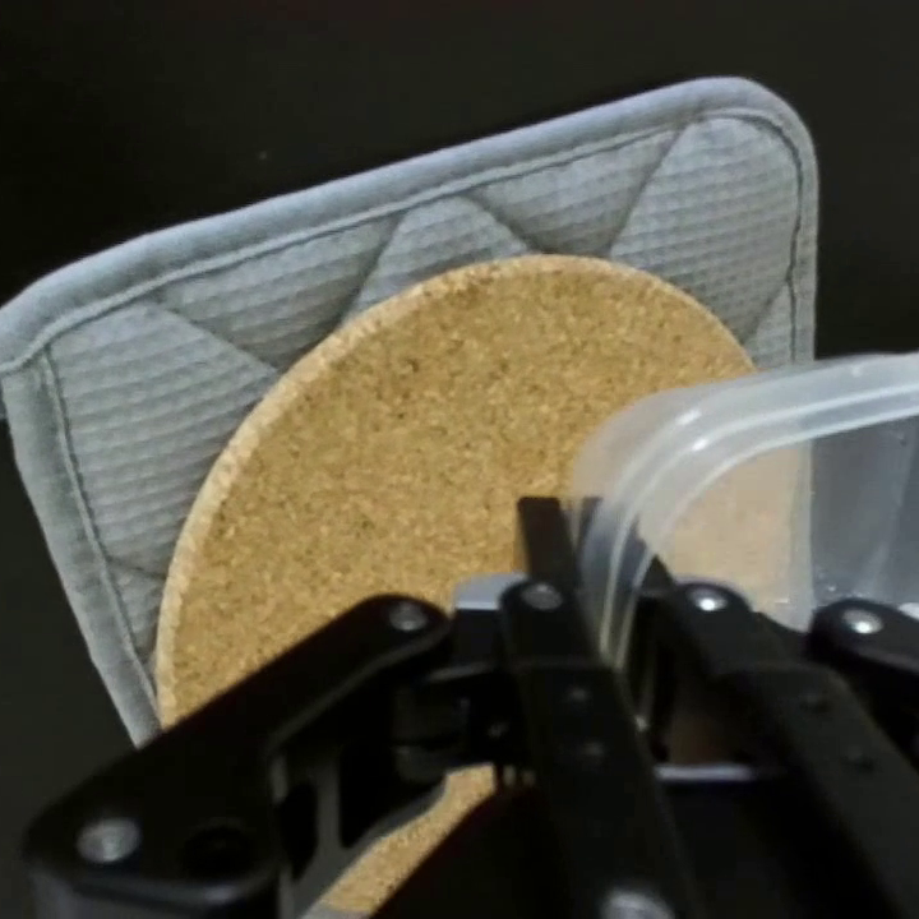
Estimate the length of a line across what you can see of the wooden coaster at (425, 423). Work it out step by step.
Physical size ≈ 14.2 cm
Edges: (156, 666), (642, 273)
Size in the image = sqrt((642 - 156)^2 + (666 - 273)^2) = 625 px
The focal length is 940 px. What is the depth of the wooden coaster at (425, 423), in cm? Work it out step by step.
Depth = focal length * physical size / size in the image = 940 * 14.2 / 625 = 21.4 cm
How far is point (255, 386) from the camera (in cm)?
19.9
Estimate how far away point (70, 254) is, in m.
0.180
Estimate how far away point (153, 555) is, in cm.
20.3
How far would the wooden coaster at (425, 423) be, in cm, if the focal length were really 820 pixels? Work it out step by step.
Depth = focal length * physical size / size in the image = 820 * 14.2 / 625 = 18.6 cm
